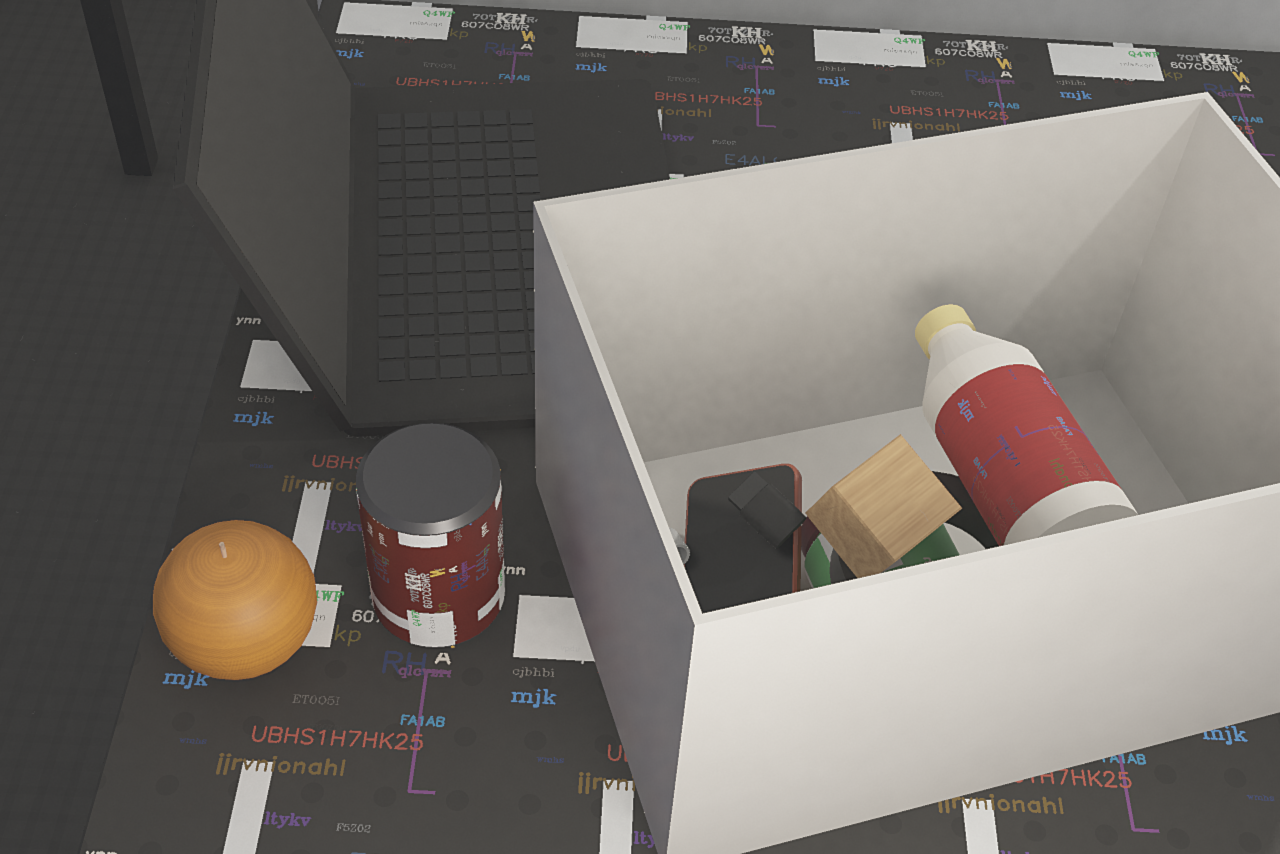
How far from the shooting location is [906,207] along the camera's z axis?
870 mm

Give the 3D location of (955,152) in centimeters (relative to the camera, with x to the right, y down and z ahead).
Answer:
(16.7, -14.5, 85.0)

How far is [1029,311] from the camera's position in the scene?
0.970 metres

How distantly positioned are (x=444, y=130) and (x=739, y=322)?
35.5cm

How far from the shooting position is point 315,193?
101.9 centimetres

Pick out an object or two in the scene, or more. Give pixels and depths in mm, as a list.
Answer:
- bottle (1011, 434): 780 mm

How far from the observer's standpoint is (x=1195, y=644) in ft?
2.564

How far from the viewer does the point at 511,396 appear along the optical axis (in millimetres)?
989

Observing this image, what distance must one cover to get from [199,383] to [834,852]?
1.608 metres

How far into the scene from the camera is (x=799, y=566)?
86.3cm

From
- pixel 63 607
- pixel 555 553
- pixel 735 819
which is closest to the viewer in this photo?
pixel 735 819

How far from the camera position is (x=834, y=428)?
0.995 metres

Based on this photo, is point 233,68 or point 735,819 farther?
point 233,68

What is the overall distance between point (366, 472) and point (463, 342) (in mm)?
213

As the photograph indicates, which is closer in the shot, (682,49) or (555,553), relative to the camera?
(555,553)

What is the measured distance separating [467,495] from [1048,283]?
1.247 feet

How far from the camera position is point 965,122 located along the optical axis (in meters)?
1.206

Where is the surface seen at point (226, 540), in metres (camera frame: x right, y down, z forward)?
(-0.213, 0.059, 0.828)
